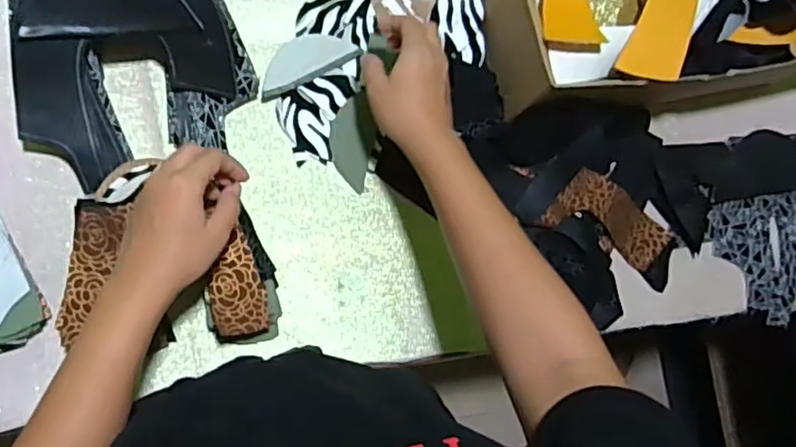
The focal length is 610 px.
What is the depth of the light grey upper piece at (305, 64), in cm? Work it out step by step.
Endpoints: (259, 97), (364, 48)
True size ≈ 11.3 cm
Size in pixels = √((364 − 259)² + (97 − 48)²) = 116 px
Distance from the camera = focal length × true size ÷ size in pixels = 610 × 11.3 ÷ 116 = 59.4 cm
